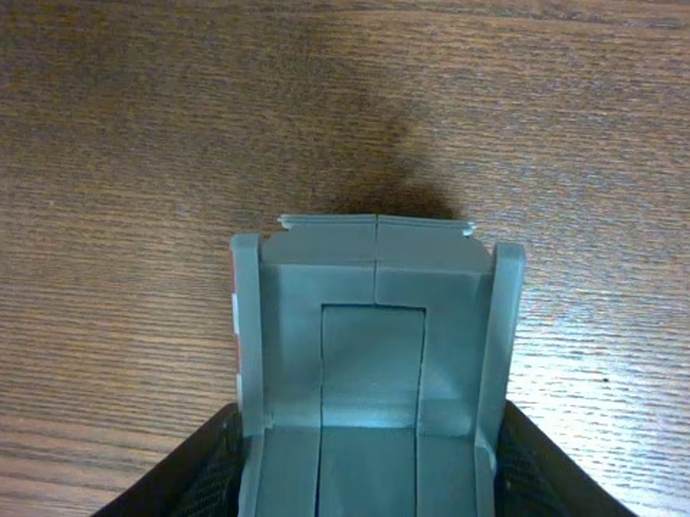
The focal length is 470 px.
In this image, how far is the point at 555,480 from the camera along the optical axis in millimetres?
63

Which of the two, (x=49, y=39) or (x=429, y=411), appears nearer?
(x=429, y=411)

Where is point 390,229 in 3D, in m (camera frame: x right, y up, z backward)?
(0.010, 0.006, -0.102)

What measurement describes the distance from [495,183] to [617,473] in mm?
113

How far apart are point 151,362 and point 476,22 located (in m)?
0.144

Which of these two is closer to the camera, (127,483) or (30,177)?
(30,177)

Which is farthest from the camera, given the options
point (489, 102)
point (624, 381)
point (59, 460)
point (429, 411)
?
point (59, 460)

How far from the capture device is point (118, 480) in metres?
0.172

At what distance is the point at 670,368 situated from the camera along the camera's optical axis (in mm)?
148

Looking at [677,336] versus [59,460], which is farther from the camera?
[59,460]

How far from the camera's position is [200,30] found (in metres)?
0.127

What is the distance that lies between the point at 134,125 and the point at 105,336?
0.070 metres

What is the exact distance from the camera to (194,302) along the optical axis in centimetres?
15.0

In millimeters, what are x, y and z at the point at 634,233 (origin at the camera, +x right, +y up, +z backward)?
(86, 8, -136)

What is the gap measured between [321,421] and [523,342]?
0.087 meters

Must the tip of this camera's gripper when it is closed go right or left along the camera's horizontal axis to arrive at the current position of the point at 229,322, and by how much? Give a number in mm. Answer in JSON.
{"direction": "left", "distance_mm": 39}

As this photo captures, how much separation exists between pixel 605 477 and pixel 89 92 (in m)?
0.208

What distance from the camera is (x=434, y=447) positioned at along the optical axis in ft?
0.279

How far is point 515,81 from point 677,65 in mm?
43

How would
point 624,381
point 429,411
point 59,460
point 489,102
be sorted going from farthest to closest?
point 59,460
point 624,381
point 489,102
point 429,411

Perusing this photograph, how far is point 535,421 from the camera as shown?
15.6 centimetres

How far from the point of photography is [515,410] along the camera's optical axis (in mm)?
86

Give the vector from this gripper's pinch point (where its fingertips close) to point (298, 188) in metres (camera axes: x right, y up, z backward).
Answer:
(-0.015, 0.055, -0.043)

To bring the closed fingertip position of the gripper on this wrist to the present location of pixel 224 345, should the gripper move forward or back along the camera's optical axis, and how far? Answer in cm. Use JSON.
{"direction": "forward", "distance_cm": 5.9}

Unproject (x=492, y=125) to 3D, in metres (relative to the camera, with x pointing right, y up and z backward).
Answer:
(0.041, 0.037, -0.130)

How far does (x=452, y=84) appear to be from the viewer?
12.7 cm

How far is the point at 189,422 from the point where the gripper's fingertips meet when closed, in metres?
0.091
